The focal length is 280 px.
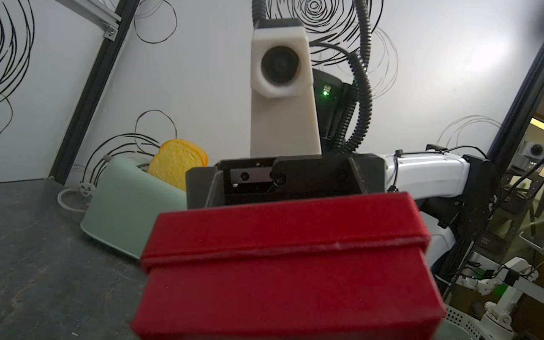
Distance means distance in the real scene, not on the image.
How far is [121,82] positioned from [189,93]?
0.623 ft

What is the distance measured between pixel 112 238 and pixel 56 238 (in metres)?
0.091

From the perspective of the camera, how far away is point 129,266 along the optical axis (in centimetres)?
57.9

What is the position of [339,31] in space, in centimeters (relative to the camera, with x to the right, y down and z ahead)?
(17.2, -32.8, 69.7)

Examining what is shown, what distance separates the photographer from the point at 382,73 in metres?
0.689

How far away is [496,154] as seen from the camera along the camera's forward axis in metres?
0.654

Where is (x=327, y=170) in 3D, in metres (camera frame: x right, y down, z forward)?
(0.035, 0.000, 0.176)

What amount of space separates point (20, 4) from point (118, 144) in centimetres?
33.3

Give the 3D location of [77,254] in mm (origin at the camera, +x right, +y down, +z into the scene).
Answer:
(-353, 143, 549)

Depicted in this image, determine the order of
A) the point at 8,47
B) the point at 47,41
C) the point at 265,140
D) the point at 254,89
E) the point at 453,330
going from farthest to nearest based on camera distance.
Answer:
the point at 453,330, the point at 47,41, the point at 8,47, the point at 265,140, the point at 254,89

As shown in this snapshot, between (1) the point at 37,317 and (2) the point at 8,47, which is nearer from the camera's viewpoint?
(1) the point at 37,317

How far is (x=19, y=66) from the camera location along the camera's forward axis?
60.7cm

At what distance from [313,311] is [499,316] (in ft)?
4.691

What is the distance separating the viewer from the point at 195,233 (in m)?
0.096

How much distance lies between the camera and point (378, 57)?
2.257 feet

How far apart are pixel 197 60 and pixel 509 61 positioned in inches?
30.64

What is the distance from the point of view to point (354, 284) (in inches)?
3.20

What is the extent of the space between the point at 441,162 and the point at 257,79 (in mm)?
319

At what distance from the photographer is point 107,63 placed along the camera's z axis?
30.03 inches

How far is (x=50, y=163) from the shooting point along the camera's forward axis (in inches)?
30.84

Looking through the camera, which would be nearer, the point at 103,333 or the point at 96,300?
the point at 103,333

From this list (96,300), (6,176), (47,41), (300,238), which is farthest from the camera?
(6,176)

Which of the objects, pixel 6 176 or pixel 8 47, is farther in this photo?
pixel 6 176
